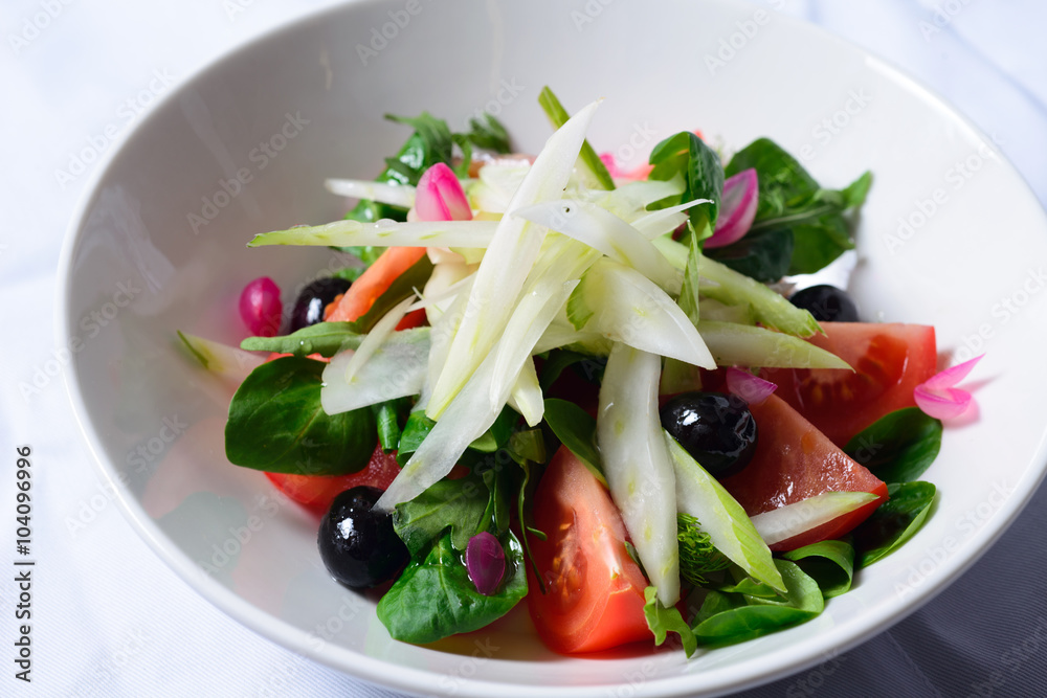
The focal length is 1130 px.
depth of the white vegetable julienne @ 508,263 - 0.271 m
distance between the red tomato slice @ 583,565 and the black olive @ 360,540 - 0.052 m
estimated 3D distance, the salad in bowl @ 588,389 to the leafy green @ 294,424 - 0.077 m
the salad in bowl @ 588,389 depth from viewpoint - 0.299 m
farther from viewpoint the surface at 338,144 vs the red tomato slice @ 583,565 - the surface at 338,144
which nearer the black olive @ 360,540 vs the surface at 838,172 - the black olive @ 360,540
